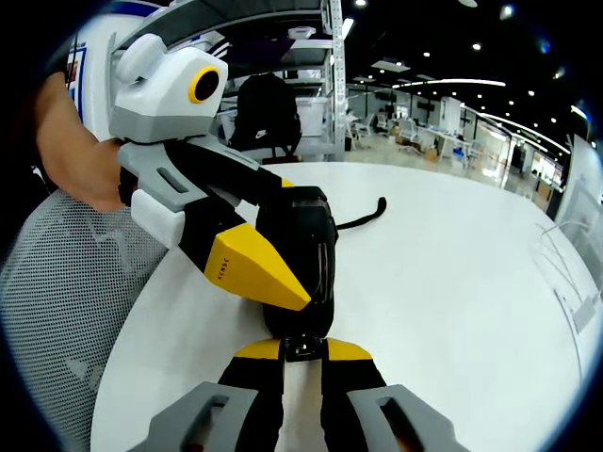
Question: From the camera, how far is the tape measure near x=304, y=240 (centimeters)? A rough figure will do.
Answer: 10

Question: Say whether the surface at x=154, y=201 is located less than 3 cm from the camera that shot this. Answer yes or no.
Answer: No.

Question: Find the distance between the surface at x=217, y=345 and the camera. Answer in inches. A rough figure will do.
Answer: 5

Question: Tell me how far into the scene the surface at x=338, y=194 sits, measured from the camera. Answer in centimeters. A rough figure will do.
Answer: 31

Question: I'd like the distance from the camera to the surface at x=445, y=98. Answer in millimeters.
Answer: 3371

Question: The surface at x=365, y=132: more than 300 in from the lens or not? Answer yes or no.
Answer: No.

